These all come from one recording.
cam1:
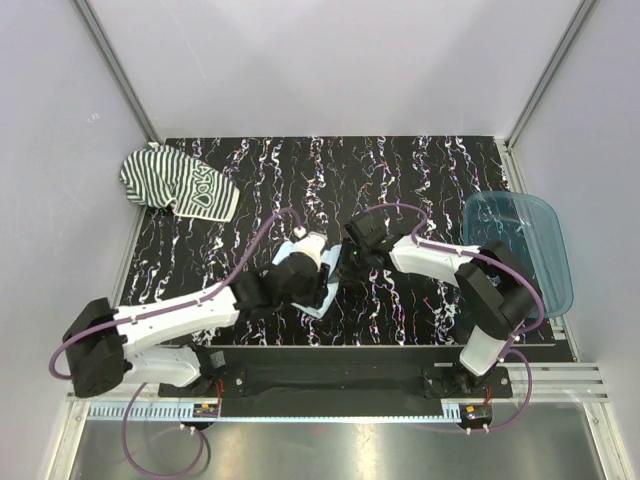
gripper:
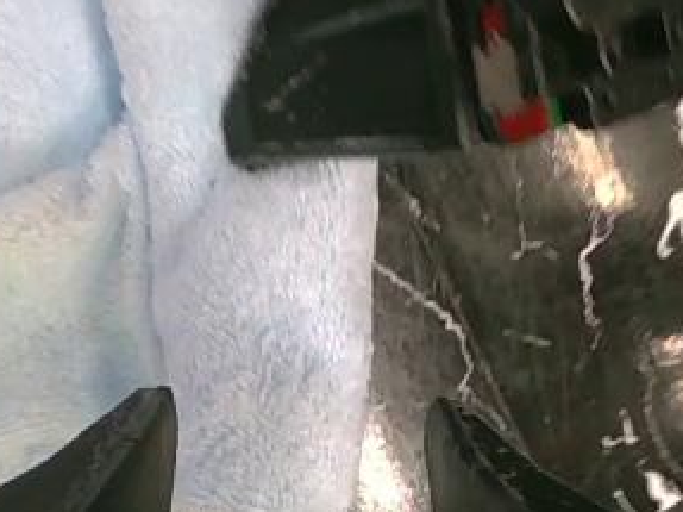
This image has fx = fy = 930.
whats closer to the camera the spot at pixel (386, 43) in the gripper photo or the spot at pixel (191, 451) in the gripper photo The spot at pixel (386, 43) in the gripper photo.
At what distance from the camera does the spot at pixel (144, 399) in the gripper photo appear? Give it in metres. 0.138 m.
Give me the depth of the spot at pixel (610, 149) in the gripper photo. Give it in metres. 0.274 m.
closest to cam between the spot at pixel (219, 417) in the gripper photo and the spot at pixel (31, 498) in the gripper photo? The spot at pixel (31, 498) in the gripper photo.
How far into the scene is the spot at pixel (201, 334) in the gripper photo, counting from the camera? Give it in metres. 0.217 m.
